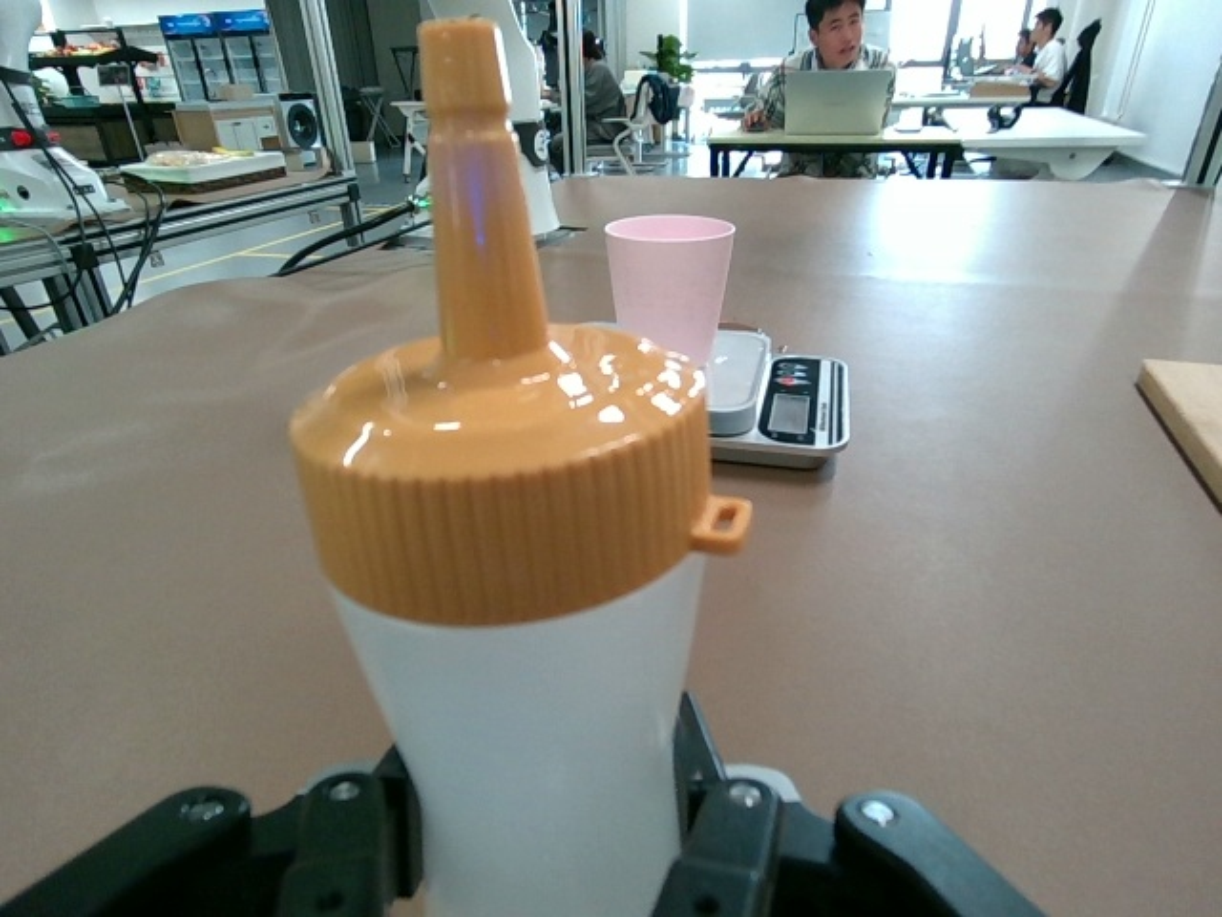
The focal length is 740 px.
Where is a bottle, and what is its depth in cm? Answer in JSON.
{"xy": [516, 514], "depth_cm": 8.9}
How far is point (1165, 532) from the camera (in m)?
0.361
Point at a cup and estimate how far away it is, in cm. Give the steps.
Position in the image: (669, 258)
Opposite edges: (611, 275), (722, 294)
Size in the image = sqrt((722 - 611)^2 + (294 - 275)^2) = 113 px
Physical size: about 6.6 cm
Distance = focal length * physical size / size in the image = 740 * 6.6 / 113 = 43.2 cm
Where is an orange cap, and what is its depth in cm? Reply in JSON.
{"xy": [503, 469], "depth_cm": 8.7}
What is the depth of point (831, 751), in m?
0.250
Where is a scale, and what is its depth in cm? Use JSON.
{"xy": [778, 409], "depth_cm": 44.7}
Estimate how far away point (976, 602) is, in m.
0.317
